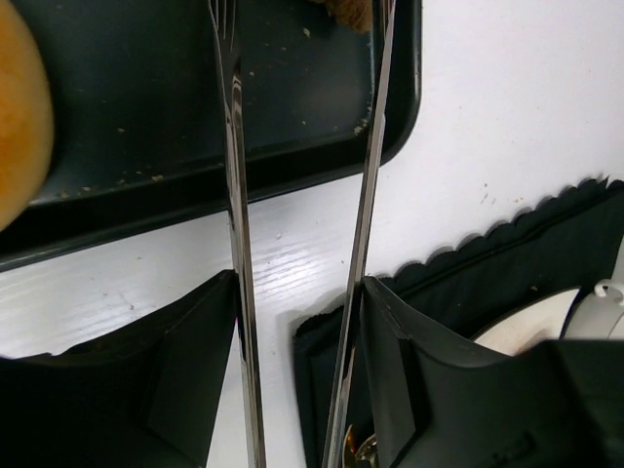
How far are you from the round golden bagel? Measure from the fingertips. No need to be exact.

The distance from the fingertips to the round golden bagel is 105 mm.

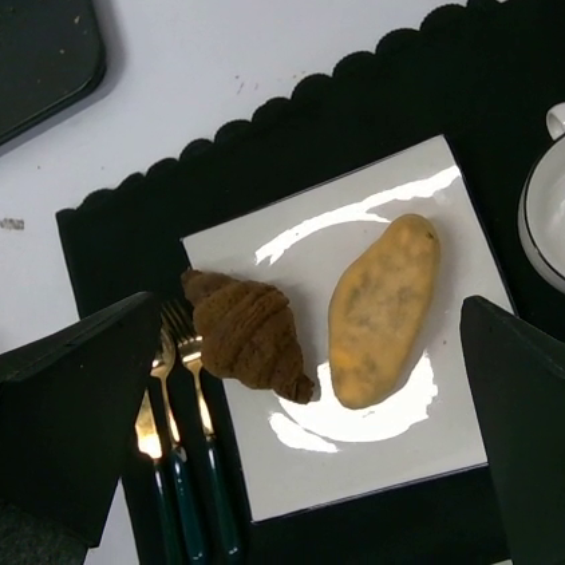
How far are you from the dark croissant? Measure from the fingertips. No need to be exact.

The distance from the fingertips to the dark croissant is 207 mm.

